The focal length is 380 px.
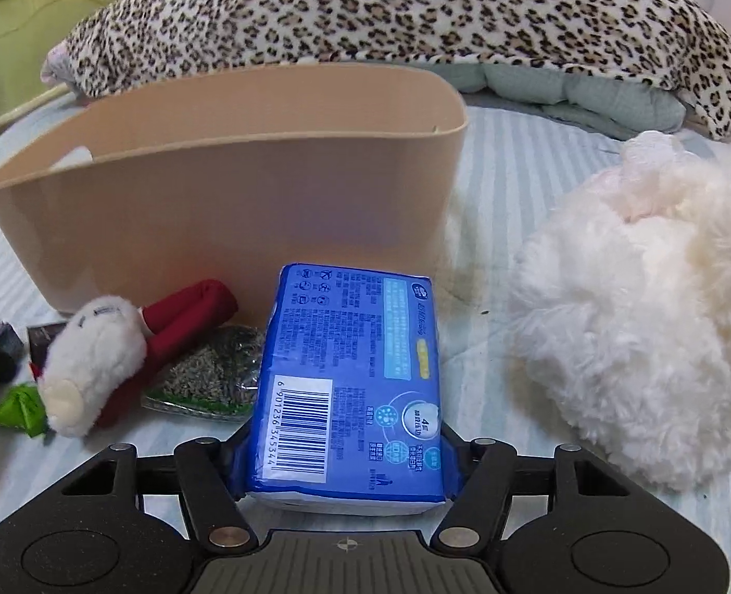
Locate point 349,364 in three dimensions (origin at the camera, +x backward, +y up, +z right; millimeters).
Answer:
(-122, -21, -5)

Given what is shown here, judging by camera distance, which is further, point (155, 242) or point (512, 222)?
point (512, 222)

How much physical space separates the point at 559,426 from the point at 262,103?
12.55 inches

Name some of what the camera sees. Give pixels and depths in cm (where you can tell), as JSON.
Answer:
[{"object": "big fluffy white plush", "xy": [650, 302], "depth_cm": 11.8}, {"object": "green bin", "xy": [20, 37]}, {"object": "blue tissue pack", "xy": [354, 375], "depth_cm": 12.0}, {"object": "leopard-print blanket", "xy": [401, 15], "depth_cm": 48.7}]

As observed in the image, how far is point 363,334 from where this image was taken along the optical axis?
13.0 cm

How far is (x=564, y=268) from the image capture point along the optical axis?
135 millimetres

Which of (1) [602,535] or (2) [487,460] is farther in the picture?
(2) [487,460]

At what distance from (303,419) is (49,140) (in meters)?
0.299

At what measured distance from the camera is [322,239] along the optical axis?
0.531 feet

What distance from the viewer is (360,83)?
0.284 m

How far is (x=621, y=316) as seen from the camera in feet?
0.396

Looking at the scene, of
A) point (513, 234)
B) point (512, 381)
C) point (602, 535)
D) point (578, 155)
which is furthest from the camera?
point (578, 155)

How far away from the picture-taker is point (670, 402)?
4.44 inches

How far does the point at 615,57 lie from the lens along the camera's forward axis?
1.386 ft

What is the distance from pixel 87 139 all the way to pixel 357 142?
279 millimetres

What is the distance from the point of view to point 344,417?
0.111 m

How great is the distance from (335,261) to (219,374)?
7.3cm

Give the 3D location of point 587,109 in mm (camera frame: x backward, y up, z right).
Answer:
(-548, 338, 389)
